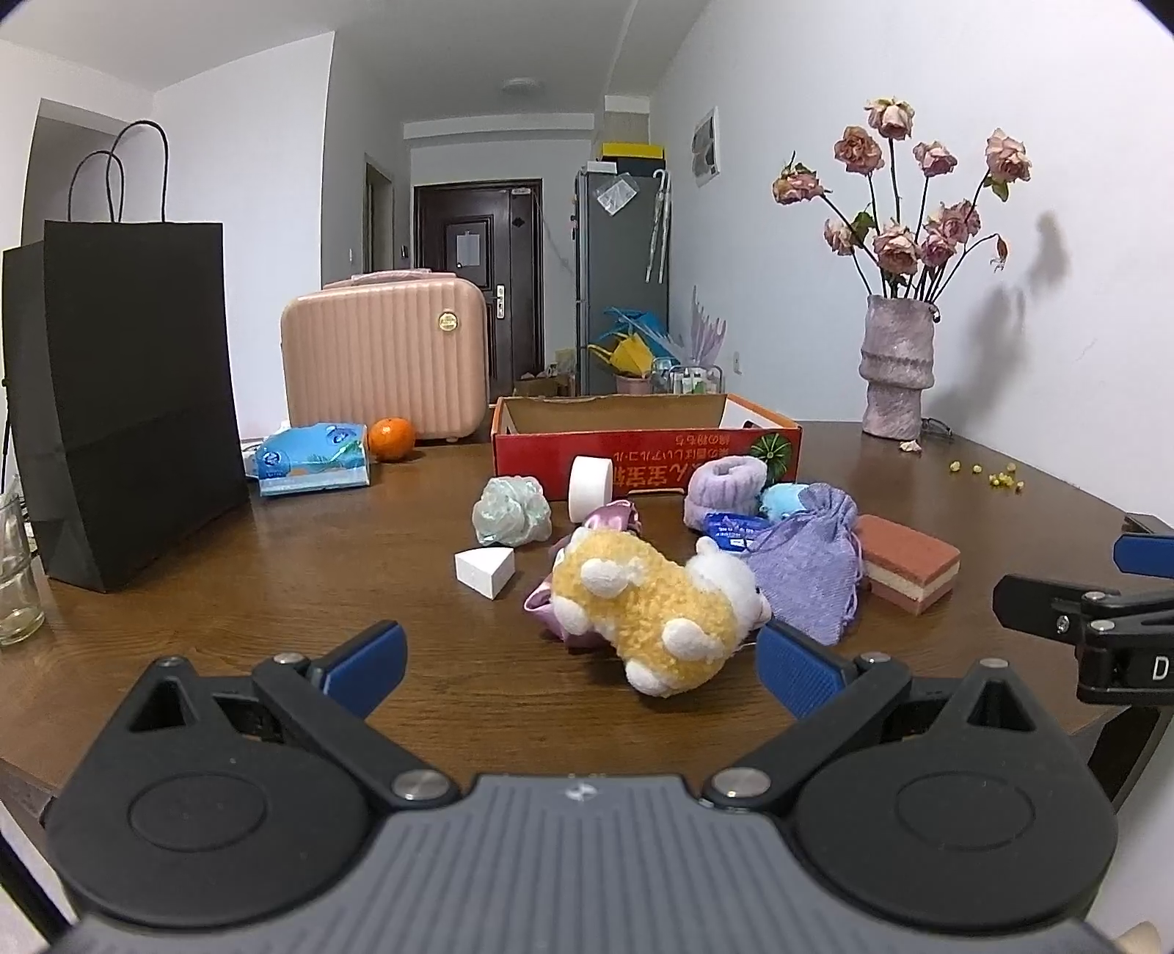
> If the white wedge at (484, 569) were set centered on the tissue pack at (312, 459), would some of the tissue pack at (312, 459) still show around it when seen from above?
[A] yes
[B] no
[A]
> If you stuck a marker halfway between the tissue pack at (312, 459) and the yellow-and-white plush sheep at (653, 609), which side of the marker would the yellow-and-white plush sheep at (653, 609) be on, right or left?
[A] right
[B] left
[A]
> In a largest-first ranking, would it be wrong to place the tissue pack at (312, 459) behind the white wedge at (484, 569)?
[A] yes
[B] no
[A]
> Someone behind the camera is looking at the lilac drawstring pouch at (807, 565). Which way should they turn their head to see the white wedge at (484, 569), right or left?
[A] left
[B] right
[A]
> If you number the objects in this photo along a horizontal line so that the white cylinder at (590, 478) gets a larger number than the lilac drawstring pouch at (807, 565), do you start counting from the left or right?
[A] left
[B] right
[B]
> Suppose a sheet of paper hides the photo's right half. Would most of the tissue pack at (312, 459) be hidden?
[A] no
[B] yes
[A]
